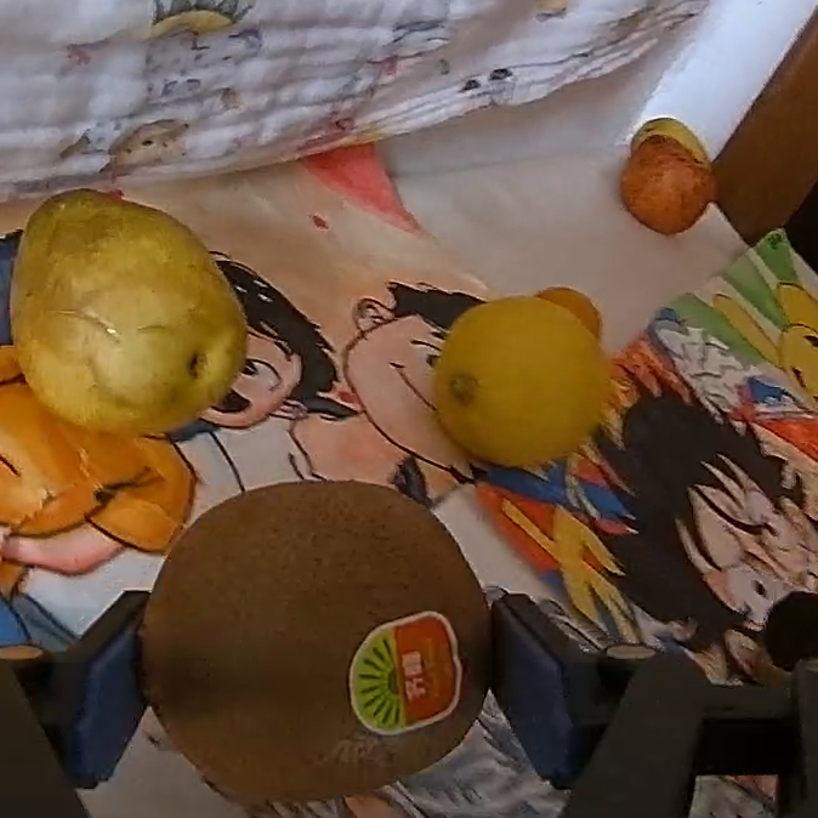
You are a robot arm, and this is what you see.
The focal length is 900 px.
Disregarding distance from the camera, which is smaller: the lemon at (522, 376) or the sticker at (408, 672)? sticker
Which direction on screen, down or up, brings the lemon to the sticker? down
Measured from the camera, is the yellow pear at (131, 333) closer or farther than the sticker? farther
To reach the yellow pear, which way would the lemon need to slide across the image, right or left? left
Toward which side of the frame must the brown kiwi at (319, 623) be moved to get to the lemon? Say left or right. right
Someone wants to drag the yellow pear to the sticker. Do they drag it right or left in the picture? right
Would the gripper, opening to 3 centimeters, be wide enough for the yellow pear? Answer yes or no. no
